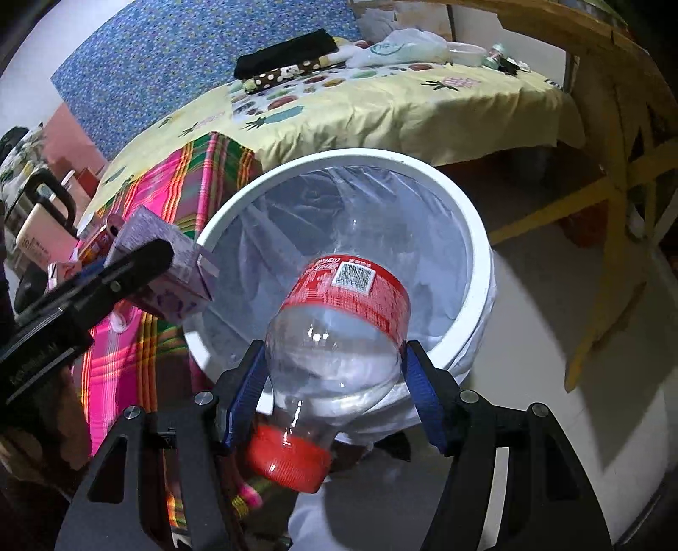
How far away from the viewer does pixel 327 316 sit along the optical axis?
102mm

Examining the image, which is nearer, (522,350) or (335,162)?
(335,162)

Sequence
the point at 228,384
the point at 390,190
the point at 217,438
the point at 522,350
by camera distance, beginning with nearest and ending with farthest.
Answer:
the point at 217,438
the point at 228,384
the point at 390,190
the point at 522,350

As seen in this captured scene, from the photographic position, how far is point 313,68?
76.2 cm

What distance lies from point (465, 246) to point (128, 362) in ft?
0.976

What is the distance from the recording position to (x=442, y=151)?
0.547m

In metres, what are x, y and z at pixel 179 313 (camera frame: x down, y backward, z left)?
(0.022, -0.149, 0.100)

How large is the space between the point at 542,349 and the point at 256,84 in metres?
1.297

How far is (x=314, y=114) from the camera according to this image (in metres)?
0.503

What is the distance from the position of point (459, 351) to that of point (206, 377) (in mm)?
168

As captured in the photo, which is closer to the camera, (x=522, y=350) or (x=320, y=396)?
(x=320, y=396)

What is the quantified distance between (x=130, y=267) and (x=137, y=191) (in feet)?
1.326

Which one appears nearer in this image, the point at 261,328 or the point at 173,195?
the point at 261,328

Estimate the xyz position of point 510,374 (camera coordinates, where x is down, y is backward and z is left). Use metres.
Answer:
(0.233, -0.510, -0.446)

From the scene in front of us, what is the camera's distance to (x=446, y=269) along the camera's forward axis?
7.50 inches

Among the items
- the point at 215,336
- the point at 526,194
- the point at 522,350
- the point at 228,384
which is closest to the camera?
the point at 228,384

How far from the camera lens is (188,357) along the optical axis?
16.8 centimetres

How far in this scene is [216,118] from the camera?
725mm

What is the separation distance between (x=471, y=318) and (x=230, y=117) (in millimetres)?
859

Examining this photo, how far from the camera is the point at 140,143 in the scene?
908 millimetres

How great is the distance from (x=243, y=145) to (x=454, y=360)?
0.513 m

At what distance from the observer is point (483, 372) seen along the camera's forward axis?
1.750 ft

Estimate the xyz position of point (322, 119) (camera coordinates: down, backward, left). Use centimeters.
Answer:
(-34.3, -47.9, 2.0)
